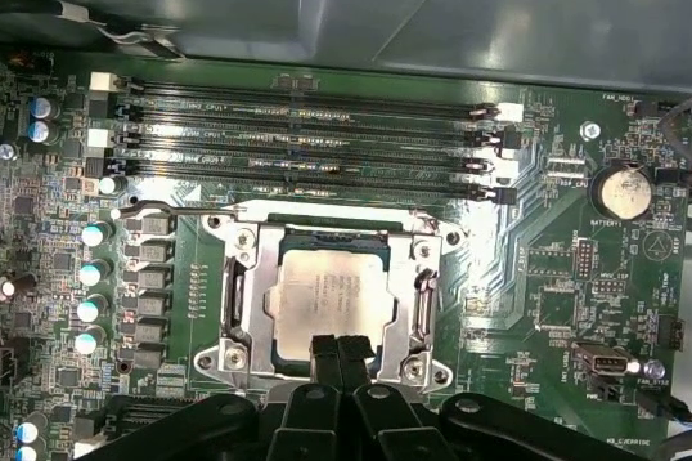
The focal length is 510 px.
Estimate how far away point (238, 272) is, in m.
0.20
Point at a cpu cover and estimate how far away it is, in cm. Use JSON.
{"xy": [260, 265], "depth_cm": 19.5}
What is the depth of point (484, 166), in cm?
19.5
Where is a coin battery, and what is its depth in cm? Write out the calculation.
Location: (620, 191)
Endpoints: (592, 192), (652, 192)
Span in the image = 652 - 592 = 60 px
True span ~ 2.3 cm
Distance from the camera = focal length * true span / span in the image = 510 * 2.3 / 60 = 19.6 cm
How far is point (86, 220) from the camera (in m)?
0.20
